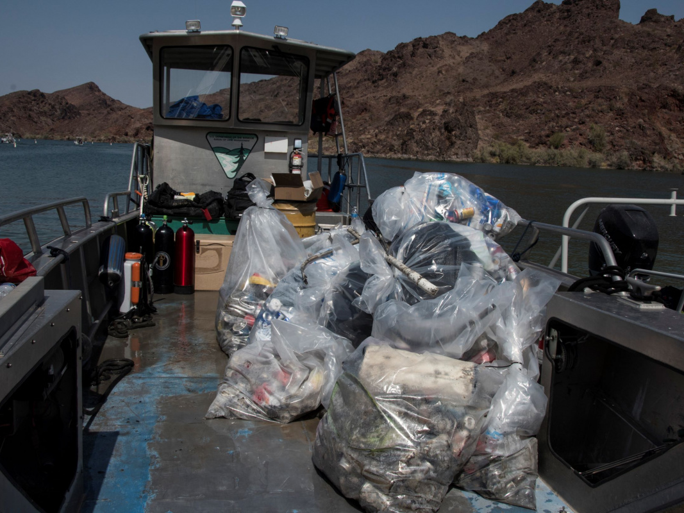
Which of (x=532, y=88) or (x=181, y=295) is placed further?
(x=532, y=88)

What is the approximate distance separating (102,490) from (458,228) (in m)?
2.14

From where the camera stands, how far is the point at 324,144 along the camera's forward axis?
29192mm

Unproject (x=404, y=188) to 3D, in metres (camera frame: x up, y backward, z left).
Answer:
(0.46, -3.79, -0.43)

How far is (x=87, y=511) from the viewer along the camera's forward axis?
2.09 meters

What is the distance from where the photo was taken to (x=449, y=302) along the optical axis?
252cm

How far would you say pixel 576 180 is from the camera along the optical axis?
37.8 metres

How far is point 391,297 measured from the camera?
2859 mm

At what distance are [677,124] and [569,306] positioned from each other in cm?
7257

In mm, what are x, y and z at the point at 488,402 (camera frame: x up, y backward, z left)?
(-591, -2262, -595)

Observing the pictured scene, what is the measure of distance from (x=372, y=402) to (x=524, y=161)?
59094 mm

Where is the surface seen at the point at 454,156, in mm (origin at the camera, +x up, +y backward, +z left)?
(10654, -59758, -12070)

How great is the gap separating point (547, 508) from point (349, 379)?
920 millimetres

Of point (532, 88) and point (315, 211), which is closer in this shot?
point (315, 211)

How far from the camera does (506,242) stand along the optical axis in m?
13.2

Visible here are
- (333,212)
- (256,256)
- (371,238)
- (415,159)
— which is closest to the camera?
(371,238)

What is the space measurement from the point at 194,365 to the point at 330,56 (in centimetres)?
380

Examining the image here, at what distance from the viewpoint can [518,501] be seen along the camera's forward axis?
2.20 meters

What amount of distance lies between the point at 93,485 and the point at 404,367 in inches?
51.9

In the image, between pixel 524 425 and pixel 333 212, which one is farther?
pixel 333 212

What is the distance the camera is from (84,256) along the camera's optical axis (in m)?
3.79

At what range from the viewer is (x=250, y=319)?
3.73m

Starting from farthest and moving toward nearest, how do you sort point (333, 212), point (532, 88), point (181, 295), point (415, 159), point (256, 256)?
1. point (532, 88)
2. point (415, 159)
3. point (333, 212)
4. point (181, 295)
5. point (256, 256)
